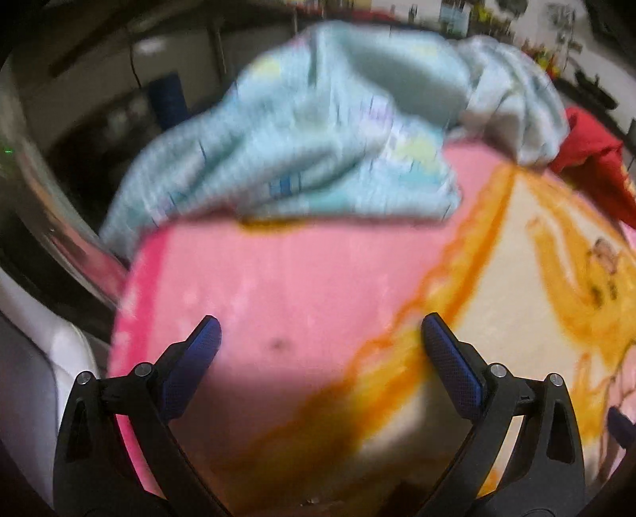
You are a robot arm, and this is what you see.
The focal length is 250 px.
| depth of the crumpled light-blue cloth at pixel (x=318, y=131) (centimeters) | 13 |
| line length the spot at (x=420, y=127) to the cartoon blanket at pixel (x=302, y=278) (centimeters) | 18 |
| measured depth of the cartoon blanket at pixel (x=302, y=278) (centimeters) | 12 |
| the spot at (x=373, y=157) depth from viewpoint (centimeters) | 17 |
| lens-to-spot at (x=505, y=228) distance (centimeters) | 14 |
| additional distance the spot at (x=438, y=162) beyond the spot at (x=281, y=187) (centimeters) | 4 |
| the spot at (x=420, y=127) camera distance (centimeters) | 19 |
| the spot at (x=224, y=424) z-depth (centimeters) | 8 |
